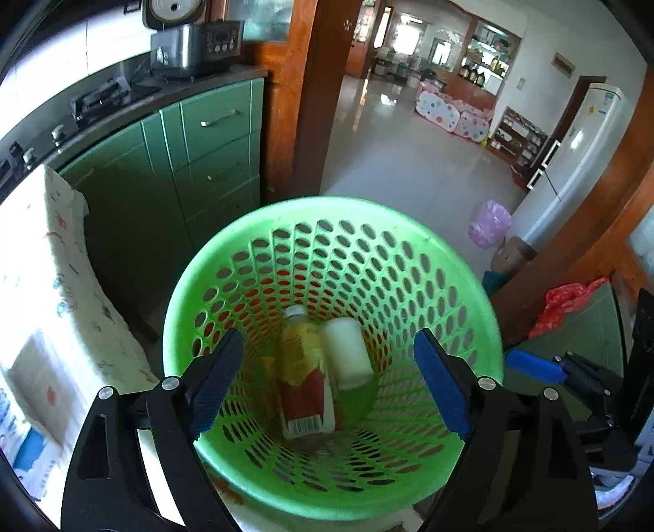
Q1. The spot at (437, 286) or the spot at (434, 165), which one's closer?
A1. spot at (437, 286)

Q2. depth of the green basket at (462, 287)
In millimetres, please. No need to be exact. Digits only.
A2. 221

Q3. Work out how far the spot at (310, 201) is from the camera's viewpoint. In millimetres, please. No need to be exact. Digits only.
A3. 240

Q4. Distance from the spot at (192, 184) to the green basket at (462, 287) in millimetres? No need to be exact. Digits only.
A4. 809

